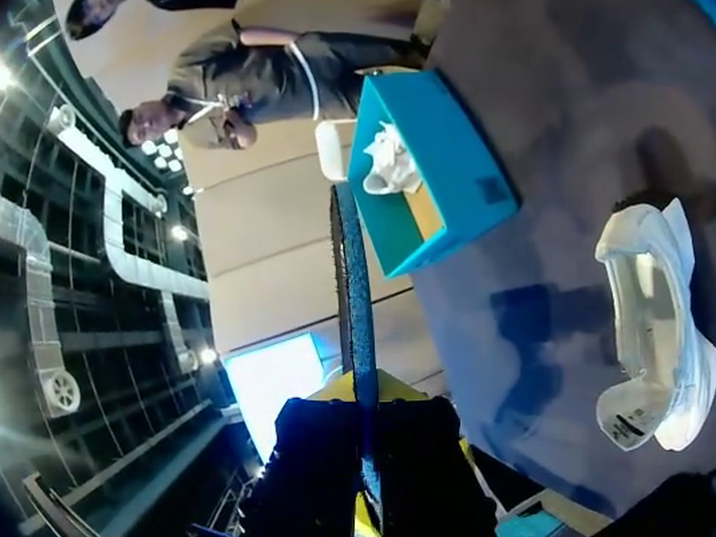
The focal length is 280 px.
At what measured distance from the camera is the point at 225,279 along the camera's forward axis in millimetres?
2054

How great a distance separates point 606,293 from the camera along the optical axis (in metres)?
0.250

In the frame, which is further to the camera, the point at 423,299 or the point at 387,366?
the point at 387,366

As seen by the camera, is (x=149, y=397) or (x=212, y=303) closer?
(x=212, y=303)

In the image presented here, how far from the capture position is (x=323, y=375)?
1743 mm

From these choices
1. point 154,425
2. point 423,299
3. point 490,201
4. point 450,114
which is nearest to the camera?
point 490,201

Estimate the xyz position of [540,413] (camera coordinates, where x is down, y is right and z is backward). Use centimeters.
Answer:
(29.4, 36.5, -42.7)

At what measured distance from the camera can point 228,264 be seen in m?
2.094

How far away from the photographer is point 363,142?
572mm

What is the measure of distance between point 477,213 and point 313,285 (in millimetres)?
1788

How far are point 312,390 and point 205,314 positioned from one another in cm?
526.3

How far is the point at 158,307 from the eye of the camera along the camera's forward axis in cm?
479.9

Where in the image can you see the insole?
(349,285)

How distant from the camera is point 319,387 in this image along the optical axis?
1.713m

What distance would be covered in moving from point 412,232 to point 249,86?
0.856m

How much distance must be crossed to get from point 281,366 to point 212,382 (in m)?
5.131

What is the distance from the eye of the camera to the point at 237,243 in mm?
2149

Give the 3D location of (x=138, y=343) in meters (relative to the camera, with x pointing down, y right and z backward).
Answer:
(1.380, -4.077, -3.916)
